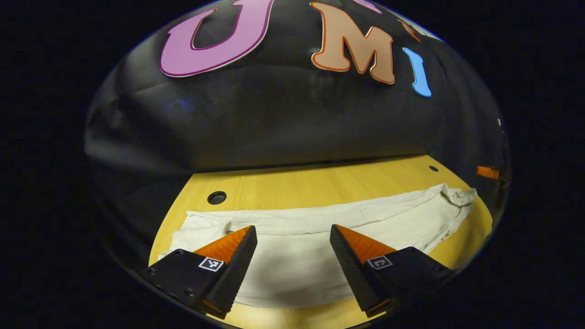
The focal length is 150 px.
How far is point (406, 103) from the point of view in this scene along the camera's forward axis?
251mm

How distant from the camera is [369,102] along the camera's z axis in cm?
27.0

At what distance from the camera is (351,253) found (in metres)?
0.085

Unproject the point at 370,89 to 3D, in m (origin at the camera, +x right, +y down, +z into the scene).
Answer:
(0.179, -0.201, 0.248)

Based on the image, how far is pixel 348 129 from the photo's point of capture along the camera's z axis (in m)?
0.328

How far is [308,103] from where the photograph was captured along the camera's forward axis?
0.295m

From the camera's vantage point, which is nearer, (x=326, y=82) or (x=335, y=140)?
(x=326, y=82)

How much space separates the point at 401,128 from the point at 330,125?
0.220 meters

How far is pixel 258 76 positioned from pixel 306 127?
0.178 metres

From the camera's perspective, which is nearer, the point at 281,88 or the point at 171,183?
the point at 281,88

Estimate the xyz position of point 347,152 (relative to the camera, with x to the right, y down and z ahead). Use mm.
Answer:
(154, -49, 381)

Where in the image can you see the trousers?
(320, 228)

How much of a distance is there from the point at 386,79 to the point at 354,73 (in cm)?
8.4

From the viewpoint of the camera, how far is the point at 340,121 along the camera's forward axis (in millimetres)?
317

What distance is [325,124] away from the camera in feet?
1.077

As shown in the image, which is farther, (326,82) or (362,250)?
(326,82)

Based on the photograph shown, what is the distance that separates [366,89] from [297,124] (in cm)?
19.2

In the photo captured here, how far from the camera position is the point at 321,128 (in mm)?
335
